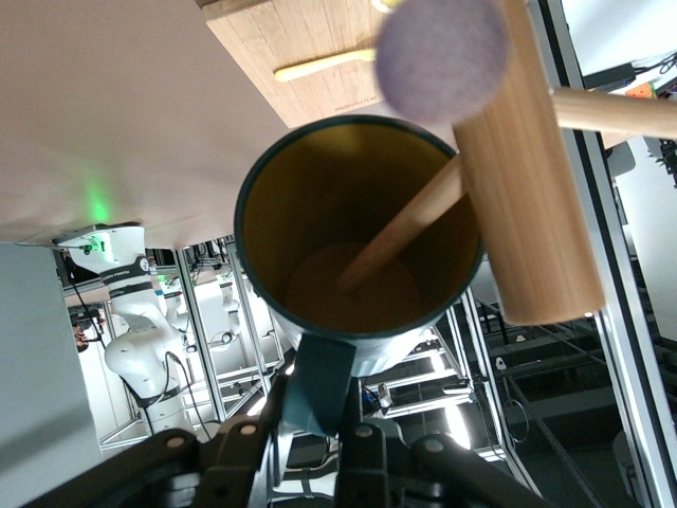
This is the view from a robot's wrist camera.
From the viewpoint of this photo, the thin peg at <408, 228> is 0.13 metres away.
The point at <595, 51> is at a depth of 0.78 metres.
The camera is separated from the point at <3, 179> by 0.63 metres.
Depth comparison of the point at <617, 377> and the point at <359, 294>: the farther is the point at <617, 377>.
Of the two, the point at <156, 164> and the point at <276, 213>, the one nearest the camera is the point at <276, 213>.
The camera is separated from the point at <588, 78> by 0.93 metres.
